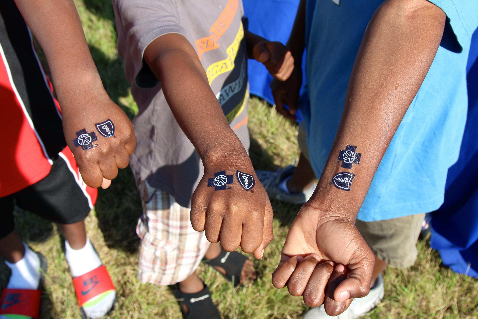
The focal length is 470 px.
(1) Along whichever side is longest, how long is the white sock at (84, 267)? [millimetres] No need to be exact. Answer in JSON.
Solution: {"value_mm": 200}
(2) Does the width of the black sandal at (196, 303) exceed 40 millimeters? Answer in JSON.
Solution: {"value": true}
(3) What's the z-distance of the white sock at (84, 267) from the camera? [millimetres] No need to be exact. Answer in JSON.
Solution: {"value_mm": 1138}
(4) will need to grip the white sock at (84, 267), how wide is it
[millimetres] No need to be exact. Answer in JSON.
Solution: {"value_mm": 73}
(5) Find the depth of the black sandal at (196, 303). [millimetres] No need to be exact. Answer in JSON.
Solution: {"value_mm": 1093}
